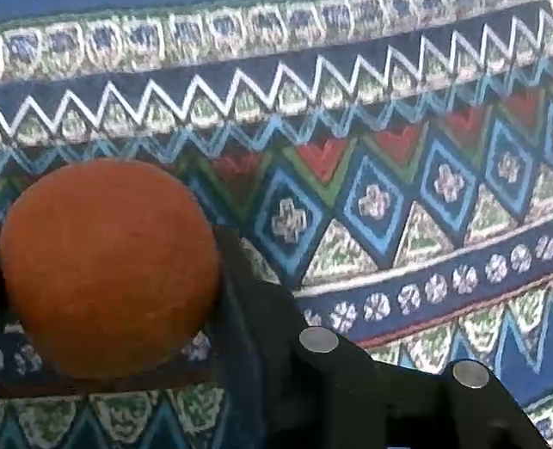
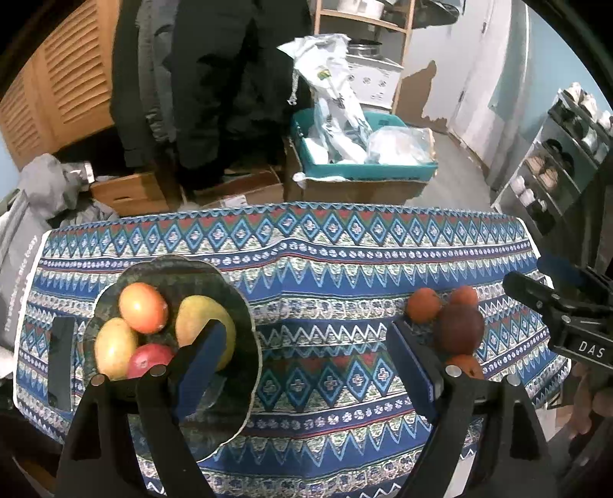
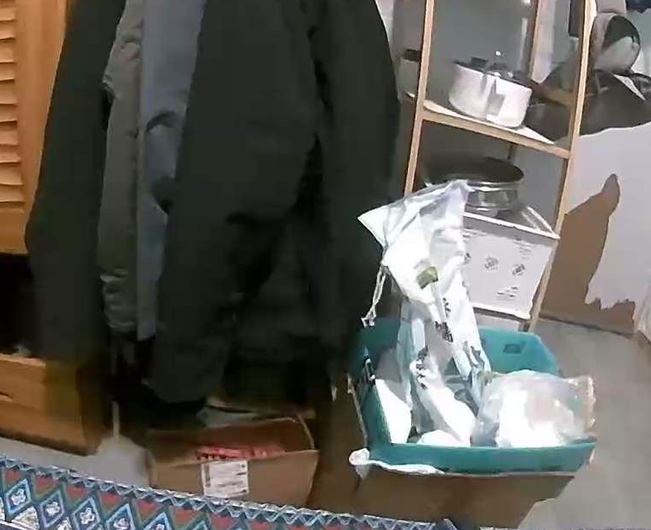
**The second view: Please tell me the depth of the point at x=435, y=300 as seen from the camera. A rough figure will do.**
26 cm

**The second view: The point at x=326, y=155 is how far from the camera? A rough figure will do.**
53 cm

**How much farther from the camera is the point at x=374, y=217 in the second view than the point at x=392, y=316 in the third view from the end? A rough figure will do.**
14 cm

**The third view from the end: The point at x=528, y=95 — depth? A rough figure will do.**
24 cm

